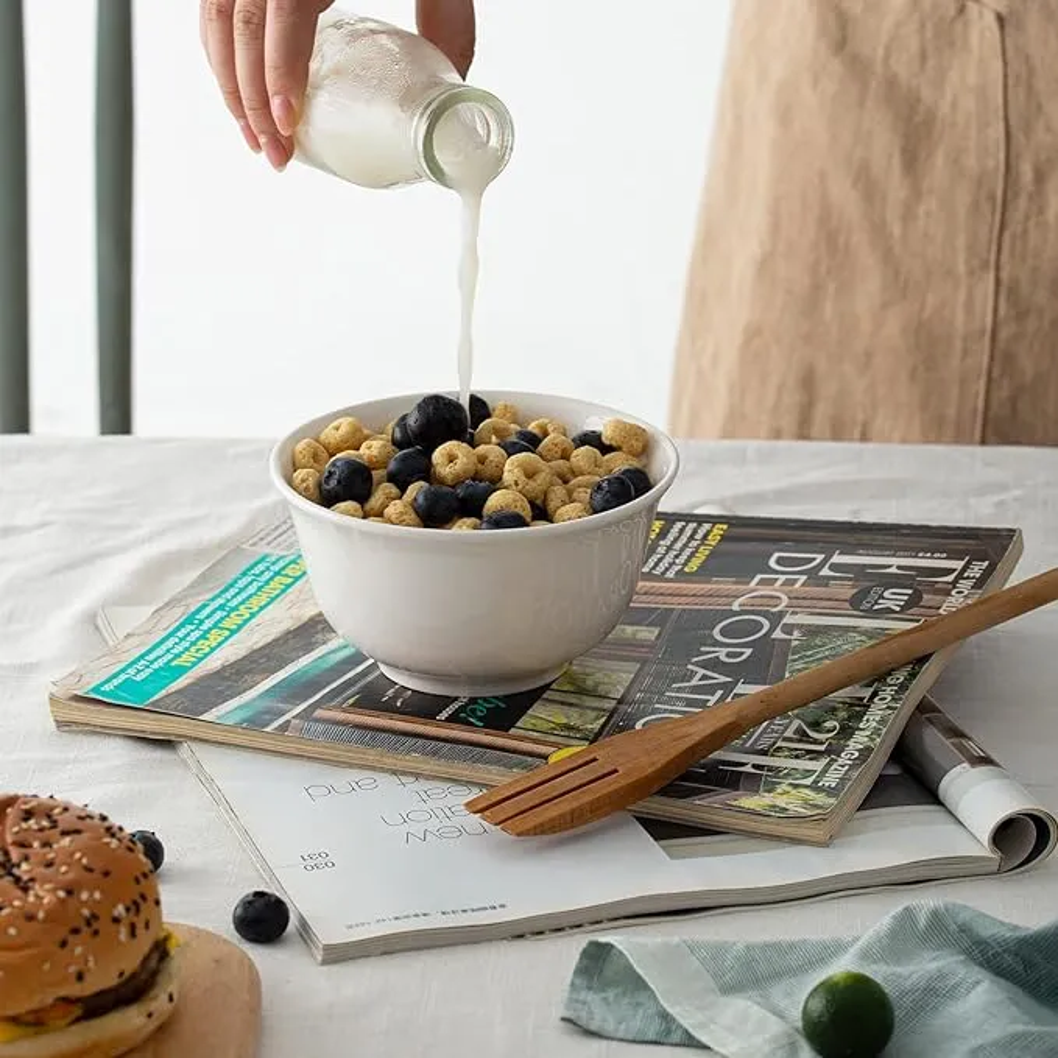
### The white ceramic bowl seen at (x=474, y=572) less wide than 7 centimetres? (Y/N)
N.

